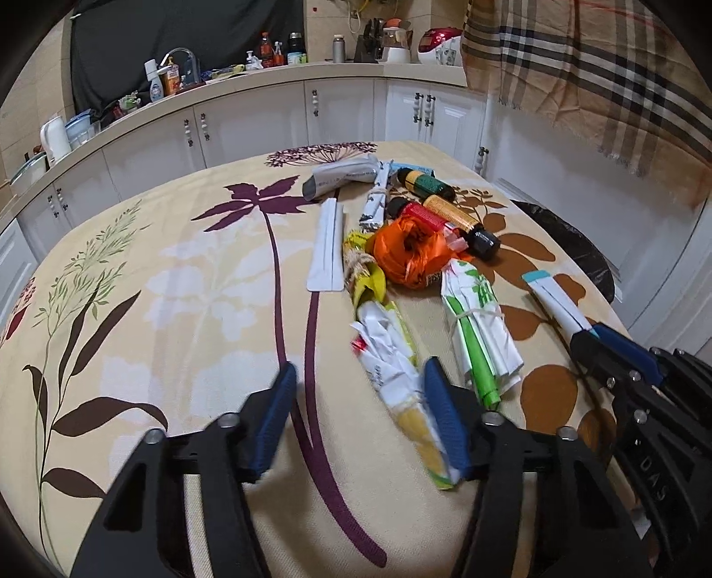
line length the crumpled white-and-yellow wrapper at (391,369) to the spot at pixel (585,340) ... 11 cm.
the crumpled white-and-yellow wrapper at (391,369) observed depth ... 12 cm.
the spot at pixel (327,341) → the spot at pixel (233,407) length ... 6 cm.
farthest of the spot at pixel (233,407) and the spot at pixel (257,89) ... The spot at pixel (257,89).
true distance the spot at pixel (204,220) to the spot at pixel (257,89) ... 90 cm.
